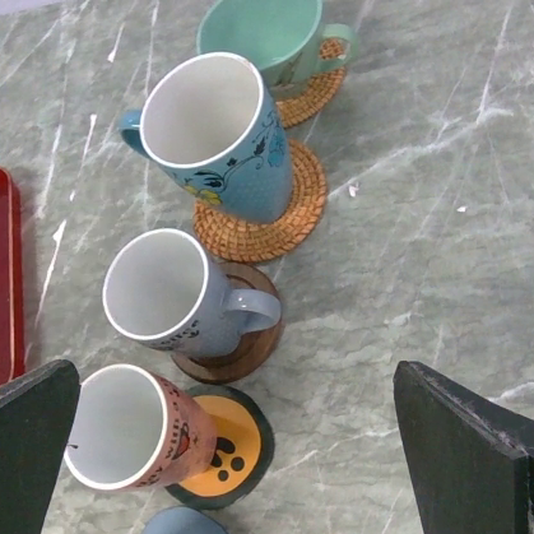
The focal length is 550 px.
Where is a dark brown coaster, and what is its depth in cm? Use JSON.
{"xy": [221, 484], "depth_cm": 36.0}
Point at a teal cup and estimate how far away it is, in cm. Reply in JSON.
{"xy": [270, 31], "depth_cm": 42.3}
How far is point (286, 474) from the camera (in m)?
0.350
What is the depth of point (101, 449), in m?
0.320
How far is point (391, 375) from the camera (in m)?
0.347
